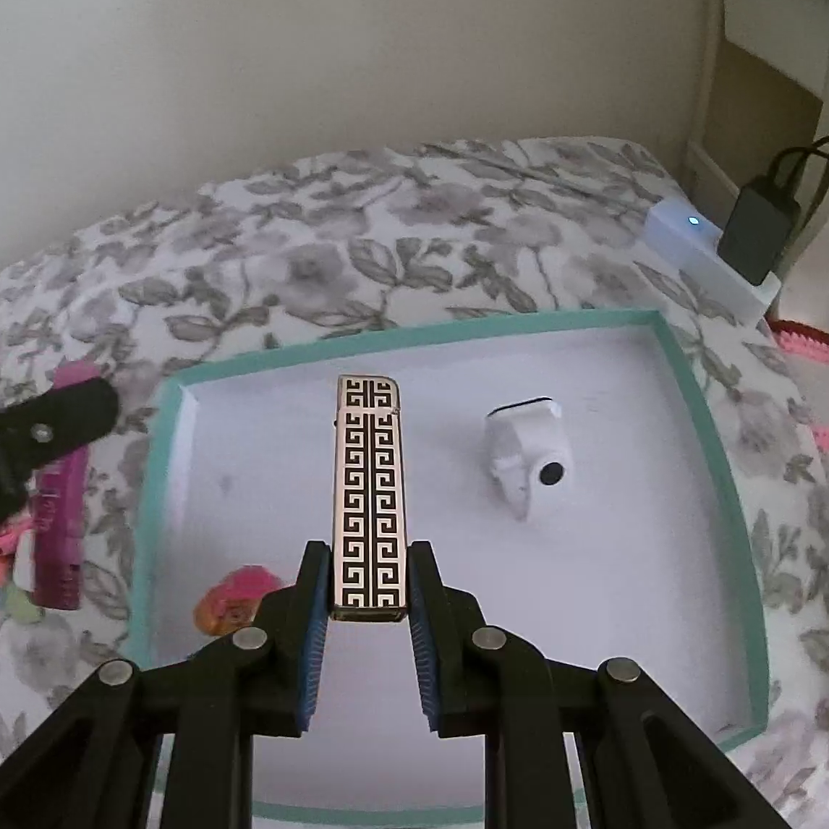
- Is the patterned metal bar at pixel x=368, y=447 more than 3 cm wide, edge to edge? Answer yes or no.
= no
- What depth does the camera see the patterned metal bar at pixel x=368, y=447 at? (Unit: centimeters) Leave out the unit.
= 13.3
